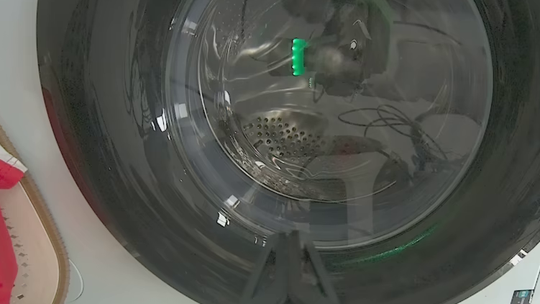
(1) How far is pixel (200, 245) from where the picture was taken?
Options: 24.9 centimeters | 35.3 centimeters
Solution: 35.3 centimeters
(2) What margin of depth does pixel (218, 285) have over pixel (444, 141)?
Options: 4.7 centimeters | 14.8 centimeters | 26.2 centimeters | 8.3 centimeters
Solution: 4.7 centimeters
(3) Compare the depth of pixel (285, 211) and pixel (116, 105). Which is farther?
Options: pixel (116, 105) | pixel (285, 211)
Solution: pixel (285, 211)
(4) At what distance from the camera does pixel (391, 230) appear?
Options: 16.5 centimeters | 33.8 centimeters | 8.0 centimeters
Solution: 33.8 centimeters
